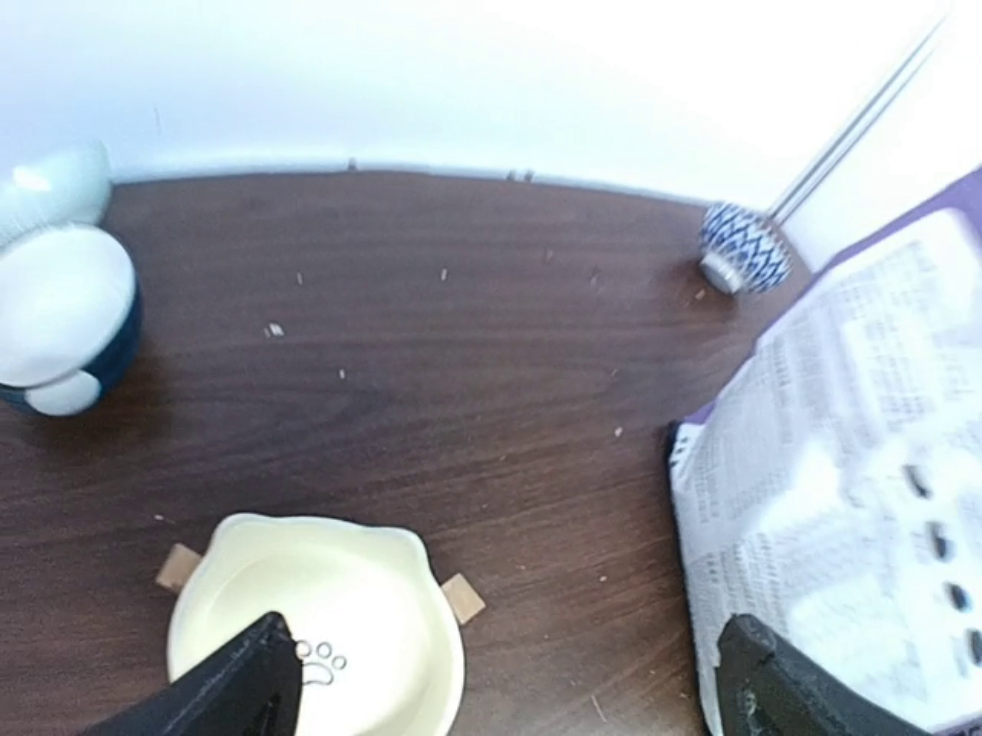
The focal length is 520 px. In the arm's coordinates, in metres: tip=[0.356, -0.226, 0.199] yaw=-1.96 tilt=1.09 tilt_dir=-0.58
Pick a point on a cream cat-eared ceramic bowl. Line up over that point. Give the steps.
Cream cat-eared ceramic bowl: pixel (359, 598)
Spot straight below the gripper: (393, 681)
Gap right in the image: about -0.020 m
Gap up in the image: about 0.038 m
Image right, in the arm's axes = (cos(yaw), sin(yaw)) = (cos(-1.96), sin(-1.96)) = (-0.379, -0.925)
Image up, in the arm's axes = (-sin(yaw), cos(yaw)) = (0.925, -0.379)
Move = gap right * image right + gap up * image up = -0.020 * (-0.379, -0.925) + 0.038 * (0.925, -0.379) = (0.043, 0.004) m
Goal = tip + move = (0.356, -0.226) + (0.043, 0.004) = (0.399, -0.222) m
Distance to move = sqrt(0.043^2 + 0.004^2) = 0.043 m
Lined up to begin with (within 0.02 m)? 0.043 >= 0.02, so no
